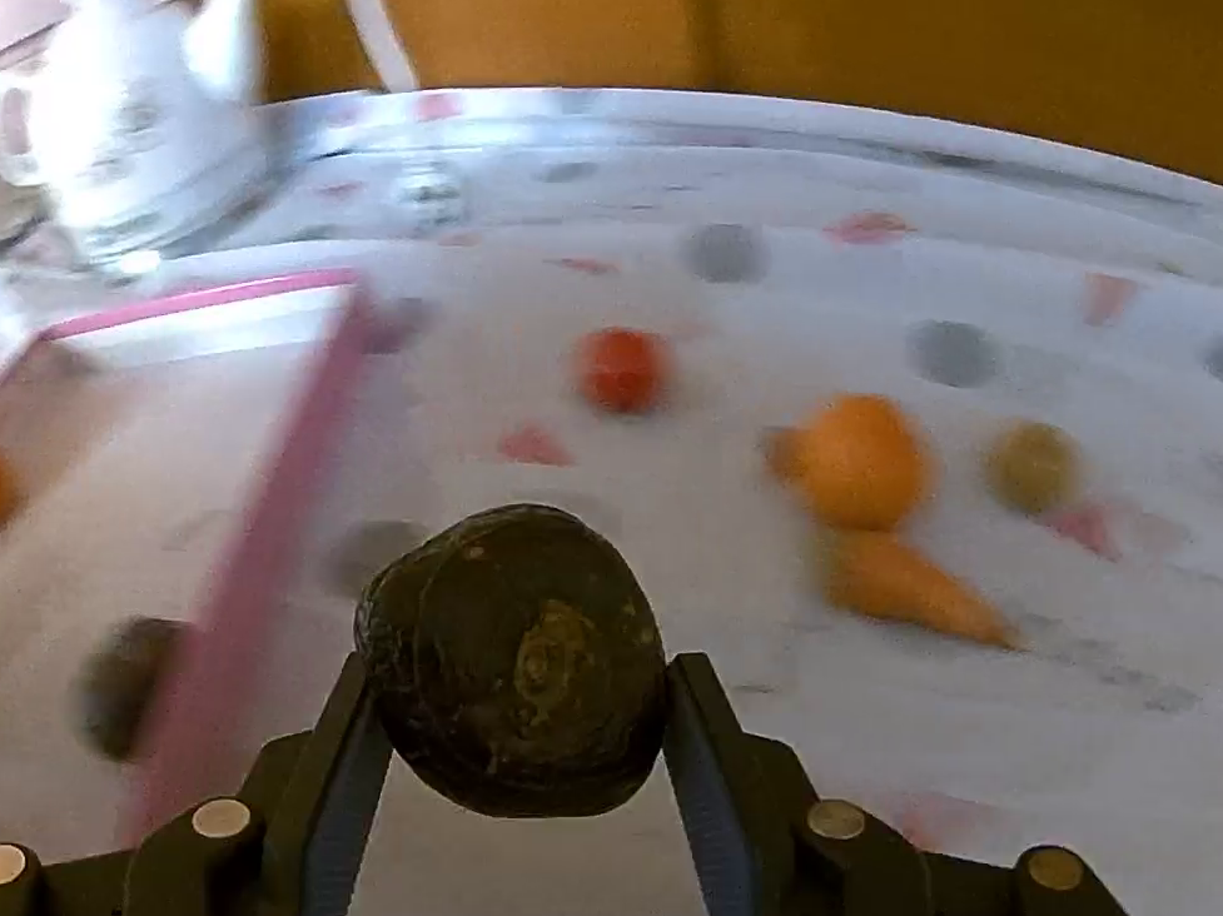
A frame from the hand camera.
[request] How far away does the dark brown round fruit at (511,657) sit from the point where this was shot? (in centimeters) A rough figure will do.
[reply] 10 centimeters.
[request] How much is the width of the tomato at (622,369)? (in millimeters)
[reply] 29 millimeters.
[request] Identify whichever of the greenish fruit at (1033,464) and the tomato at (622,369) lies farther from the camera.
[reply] The tomato.
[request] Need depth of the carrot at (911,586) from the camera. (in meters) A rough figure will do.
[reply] 0.18 meters.
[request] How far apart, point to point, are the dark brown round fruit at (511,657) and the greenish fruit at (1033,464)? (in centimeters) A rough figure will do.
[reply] 18 centimeters.
